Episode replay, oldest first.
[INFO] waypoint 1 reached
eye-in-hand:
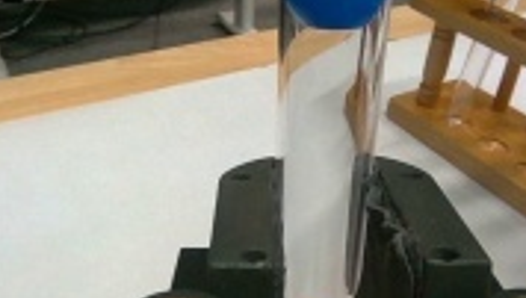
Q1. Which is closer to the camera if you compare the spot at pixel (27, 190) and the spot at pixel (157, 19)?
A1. the spot at pixel (27, 190)

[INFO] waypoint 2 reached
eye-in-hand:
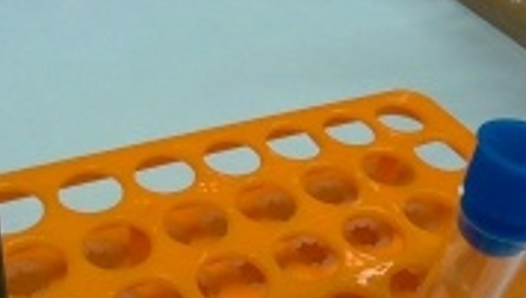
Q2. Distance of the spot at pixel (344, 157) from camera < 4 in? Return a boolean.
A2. false

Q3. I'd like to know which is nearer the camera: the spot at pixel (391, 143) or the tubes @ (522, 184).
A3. the tubes @ (522, 184)

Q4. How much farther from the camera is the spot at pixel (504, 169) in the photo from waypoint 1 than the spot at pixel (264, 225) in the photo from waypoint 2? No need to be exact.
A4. 7 in

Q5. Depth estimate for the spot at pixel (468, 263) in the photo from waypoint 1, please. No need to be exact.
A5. 3 in

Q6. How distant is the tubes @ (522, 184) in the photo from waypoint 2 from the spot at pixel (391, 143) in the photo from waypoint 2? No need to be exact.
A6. 5 in

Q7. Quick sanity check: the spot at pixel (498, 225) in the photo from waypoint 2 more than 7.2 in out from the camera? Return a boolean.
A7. false

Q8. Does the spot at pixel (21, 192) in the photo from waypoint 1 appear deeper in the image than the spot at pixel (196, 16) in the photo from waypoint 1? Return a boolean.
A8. false

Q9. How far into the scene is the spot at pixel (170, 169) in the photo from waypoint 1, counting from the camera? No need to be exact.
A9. 15 in

